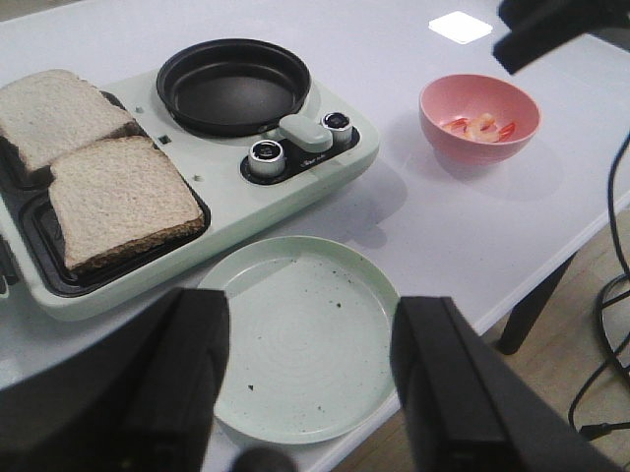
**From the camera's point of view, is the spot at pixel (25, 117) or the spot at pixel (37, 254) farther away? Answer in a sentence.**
The spot at pixel (25, 117) sits farther back.

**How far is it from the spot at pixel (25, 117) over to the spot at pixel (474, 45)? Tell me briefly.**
621 millimetres

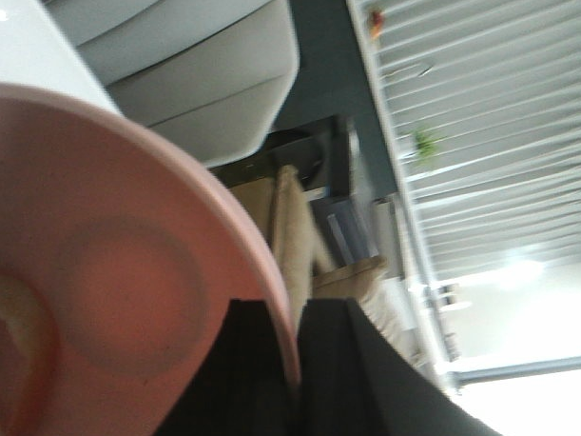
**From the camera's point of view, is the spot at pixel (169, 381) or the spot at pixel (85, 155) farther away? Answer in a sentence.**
The spot at pixel (169, 381) sits farther back.

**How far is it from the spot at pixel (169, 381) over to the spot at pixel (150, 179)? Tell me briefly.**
66 millimetres

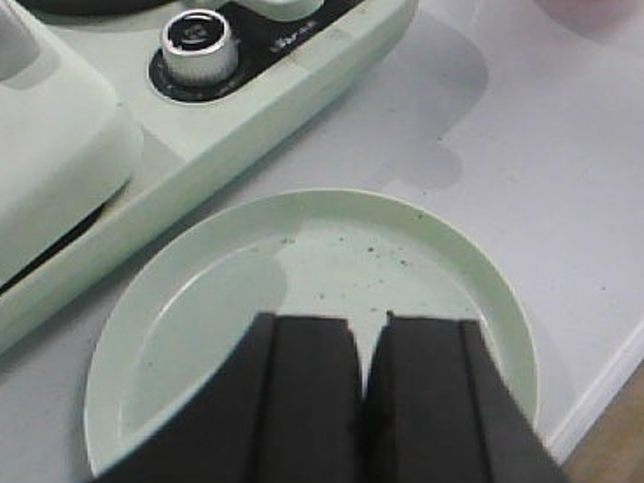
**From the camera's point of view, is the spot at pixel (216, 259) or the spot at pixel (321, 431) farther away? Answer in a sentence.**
The spot at pixel (216, 259) sits farther back.

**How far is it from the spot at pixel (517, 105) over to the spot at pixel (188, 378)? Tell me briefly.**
226 millimetres

